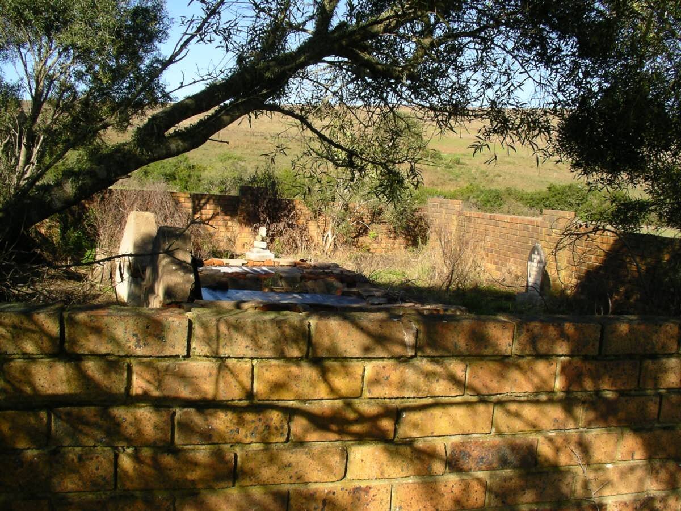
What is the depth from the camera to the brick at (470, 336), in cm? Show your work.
Opposite edges: (417, 336), (513, 335)
Real size parallel to the image plane ≈ 21.3 cm
Apparent size = √((513 − 417)² + (336 − 335)²) = 96 px
Focal length ≈ 730 px
Depth = focal length × real size / apparent size = 730 × 21.3 / 96 = 162.0 cm
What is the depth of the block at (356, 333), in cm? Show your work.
Opposite edges: (310, 335), (416, 335)
Real size parallel to the image plane ≈ 22.5 cm
Apparent size = 416 − 310 = 106 px
Depth = focal length × real size / apparent size = 730 × 22.5 / 106 = 155.0 cm
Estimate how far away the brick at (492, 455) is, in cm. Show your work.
Opposite edges: (447, 456), (536, 452)
Real size parallel to the image plane ≈ 20.7 cm
Apparent size = √((536 − 447)² + (456 − 452)²) = 89 px
Depth = focal length × real size / apparent size = 730 × 20.7 / 89 = 169.8 cm
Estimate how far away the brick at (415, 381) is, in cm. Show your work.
Opposite edges: (364, 378), (465, 378)
Real size parallel to the image plane ≈ 22.0 cm
Apparent size = 465 − 364 = 101 px
Depth = focal length × real size / apparent size = 730 × 22.0 / 101 = 159.0 cm
